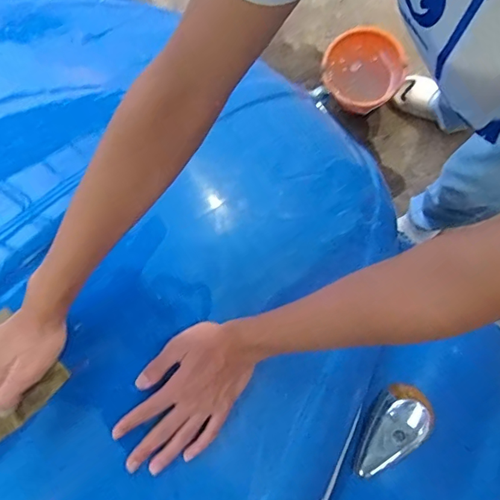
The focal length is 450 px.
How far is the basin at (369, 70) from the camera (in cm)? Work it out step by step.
Endpoints: (364, 26), (364, 115)
True size ~ 27.3 cm
Size in pixels = 115 - 26 = 89 px
Distance = focal length * true size / size in pixels = 450 * 27.3 / 89 = 138.0 cm
